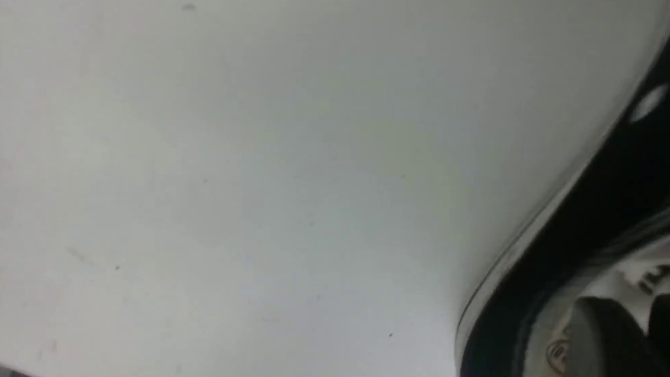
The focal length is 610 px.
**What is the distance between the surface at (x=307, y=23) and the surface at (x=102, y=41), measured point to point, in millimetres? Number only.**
70

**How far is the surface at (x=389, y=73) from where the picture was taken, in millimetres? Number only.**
202

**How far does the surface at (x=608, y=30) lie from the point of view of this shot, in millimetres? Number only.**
186

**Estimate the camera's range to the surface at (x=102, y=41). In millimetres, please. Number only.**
216

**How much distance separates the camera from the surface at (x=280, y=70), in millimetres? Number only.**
208

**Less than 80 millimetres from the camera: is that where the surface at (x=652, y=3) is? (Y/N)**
N

